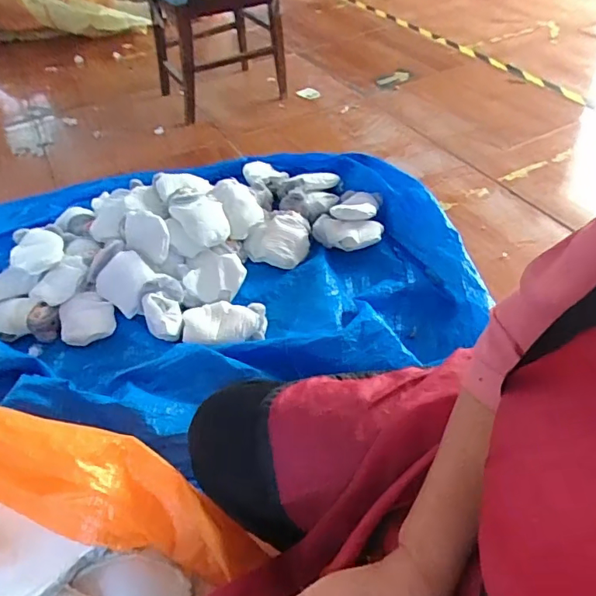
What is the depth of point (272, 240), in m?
1.24
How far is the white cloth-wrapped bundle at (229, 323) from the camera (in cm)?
108.8
